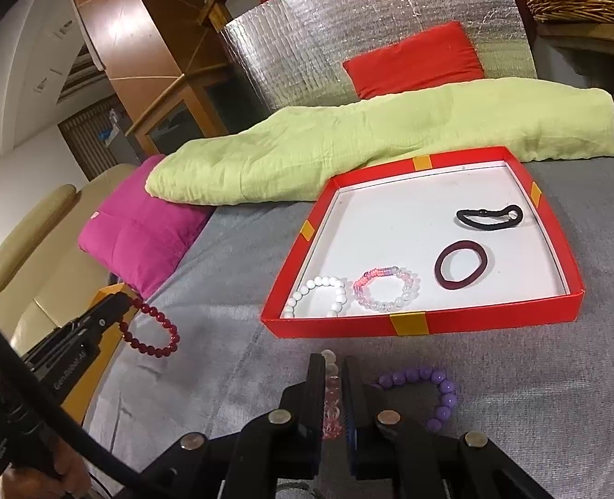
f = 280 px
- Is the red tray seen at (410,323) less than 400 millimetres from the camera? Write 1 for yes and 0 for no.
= 1
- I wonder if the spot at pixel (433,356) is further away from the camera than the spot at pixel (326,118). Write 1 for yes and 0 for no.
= 0
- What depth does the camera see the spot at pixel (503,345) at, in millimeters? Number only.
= 150
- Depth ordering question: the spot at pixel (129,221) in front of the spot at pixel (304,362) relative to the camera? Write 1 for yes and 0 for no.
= 0
